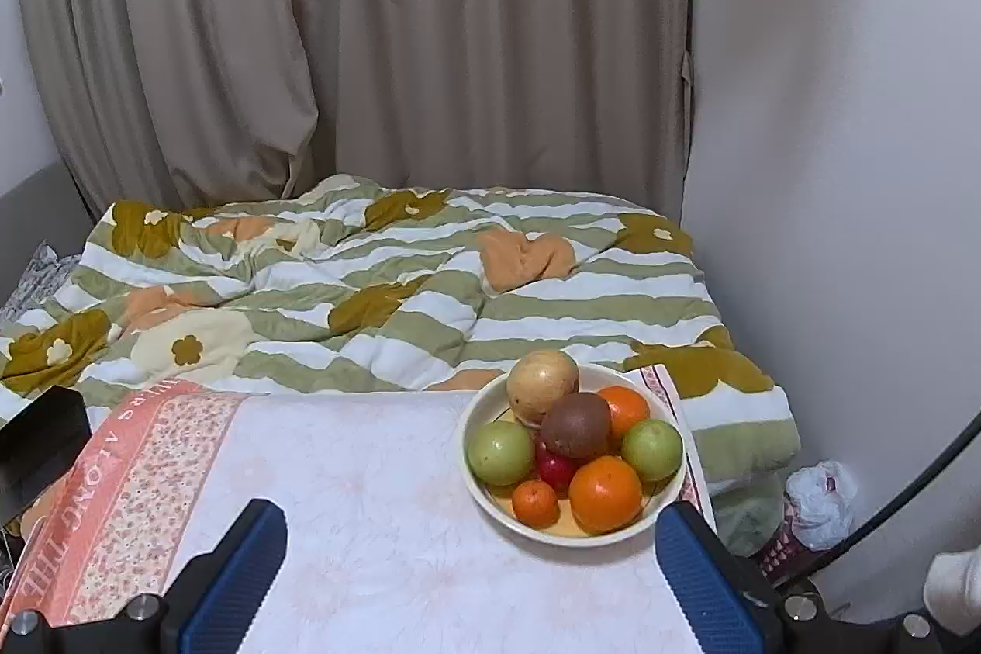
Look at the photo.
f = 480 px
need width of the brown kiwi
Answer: Somewhere near 5.3 cm.
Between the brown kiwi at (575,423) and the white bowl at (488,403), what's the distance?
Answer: Straight line: 10.7 cm.
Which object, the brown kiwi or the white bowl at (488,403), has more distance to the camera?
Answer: The white bowl, by depth.
